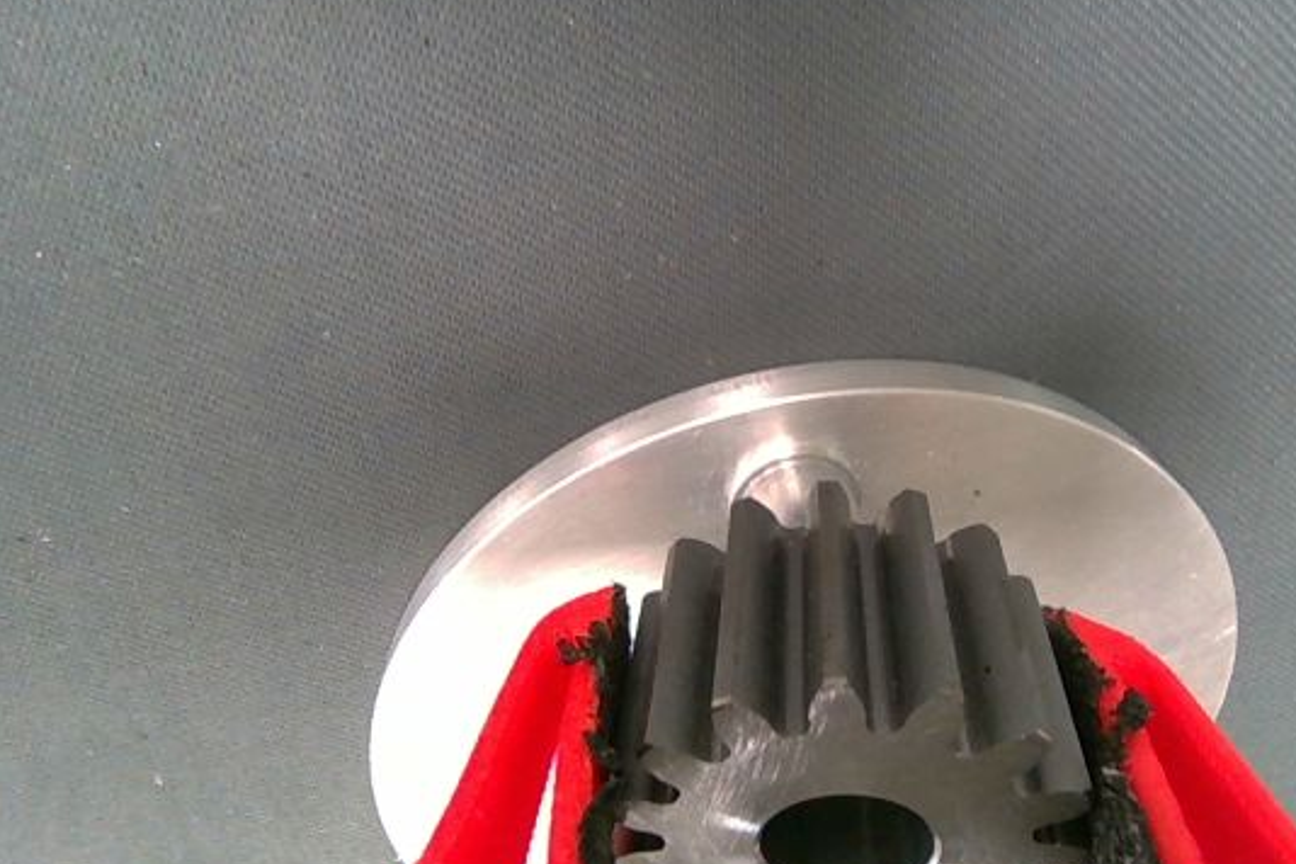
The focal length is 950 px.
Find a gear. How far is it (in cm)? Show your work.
Location: (857, 770)
Edges: (619, 729), (1071, 720)
Apparent span = sqrt((1071 - 619)^2 + (729 - 720)^2) = 452 px
True span: about 3.8 cm
Distance = focal length * true span / apparent span = 950 * 3.8 / 452 = 8.0 cm
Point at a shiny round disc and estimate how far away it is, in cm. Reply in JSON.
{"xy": [1115, 544], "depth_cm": 13.3}
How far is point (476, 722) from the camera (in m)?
0.135
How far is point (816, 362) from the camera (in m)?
0.119
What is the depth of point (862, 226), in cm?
11.0
